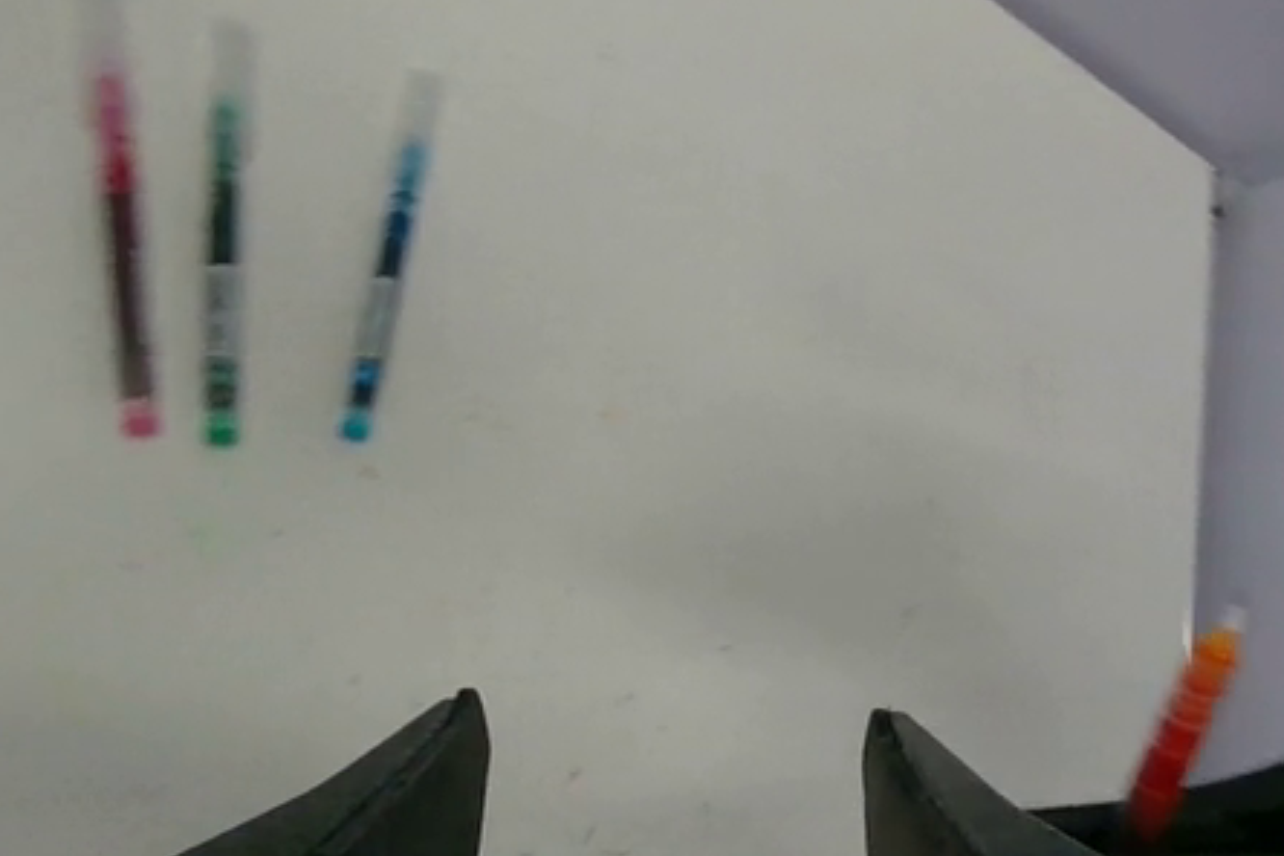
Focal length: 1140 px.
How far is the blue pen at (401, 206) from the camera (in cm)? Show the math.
True size ≈ 14.5 cm
Opposite edges: (353, 441), (429, 73)
Size in pixels = √((429 − 353)² + (441 − 73)²) = 376 px
Distance from the camera = focal length × true size ÷ size in pixels = 1140 × 14.5 ÷ 376 = 44.0 cm
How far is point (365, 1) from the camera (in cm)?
41.0
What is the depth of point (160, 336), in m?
0.37
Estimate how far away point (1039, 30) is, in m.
0.68
